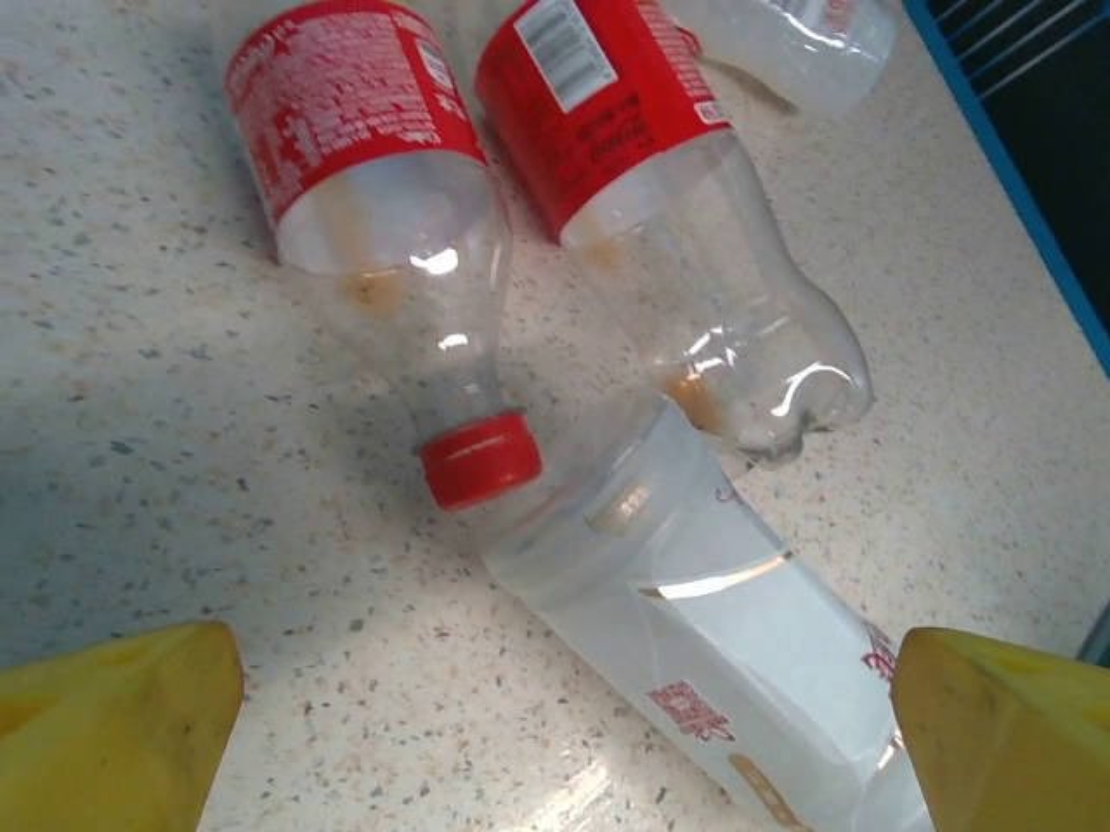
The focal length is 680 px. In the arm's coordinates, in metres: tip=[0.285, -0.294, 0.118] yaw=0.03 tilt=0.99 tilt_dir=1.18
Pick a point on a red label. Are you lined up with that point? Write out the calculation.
Red label: pixel (340, 85)
Spot straight below the gripper: (358, 677)
Offset right in the picture ≈ -0.036 m
Offset up in the picture ≈ 0.131 m
Picture right, in the arm's axes = (cos(yaw), sin(yaw)) = (cos(0.03), sin(0.03)) = (1.000, 0.030)
Picture up, in the arm's axes = (-sin(yaw), cos(yaw)) = (-0.030, 1.000)
Move = offset right × picture right + offset up × picture up = -0.036 × (1.000, 0.030) + 0.131 × (-0.030, 1.000) = (-0.040, 0.130) m
Target = tip + move = (0.285, -0.294) + (-0.040, 0.130) = (0.245, -0.164) m
Length of the move = √((-0.040)² + 0.130²) = 0.136 m
Lined up (within 0.02 m)? 0.136 ≥ 0.02, so no
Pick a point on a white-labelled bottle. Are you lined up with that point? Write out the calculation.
White-labelled bottle: pixel (633, 546)
Spot straight below the gripper: (358, 677)
Offset right in the picture ≈ 0.046 m
Offset up in the picture ≈ 0.029 m
Picture right, in the arm's axes = (cos(yaw), sin(yaw)) = (cos(0.03), sin(0.03)) = (1.000, 0.030)
Picture up, in the arm's axes = (-sin(yaw), cos(yaw)) = (-0.030, 1.000)
Move = offset right × picture right + offset up × picture up = 0.046 × (1.000, 0.030) + 0.029 × (-0.030, 1.000) = (0.045, 0.030) m
Target = tip + move = (0.285, -0.294) + (0.045, 0.030) = (0.330, -0.264) m
Length of the move = √(0.045² + 0.030²) = 0.054 m
Lined up (within 0.02 m)? 0.054 ≥ 0.02, so no
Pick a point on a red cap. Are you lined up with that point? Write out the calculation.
Red cap: pixel (488, 458)
Spot straight below the gripper: (358, 677)
Offset right in the picture ≈ 0.012 m
Offset up in the picture ≈ 0.049 m
Picture right, in the arm's axes = (cos(yaw), sin(yaw)) = (cos(0.03), sin(0.03)) = (1.000, 0.030)
Picture up, in the arm's axes = (-sin(yaw), cos(yaw)) = (-0.030, 1.000)
Move = offset right × picture right + offset up × picture up = 0.012 × (1.000, 0.030) + 0.049 × (-0.030, 1.000) = (0.011, 0.049) m
Target = tip + move = (0.285, -0.294) + (0.011, 0.049) = (0.296, -0.245) m
Length of the move = √(0.011² + 0.049²) = 0.050 m
Lined up (within 0.02 m)? 0.050 ≥ 0.02, so no
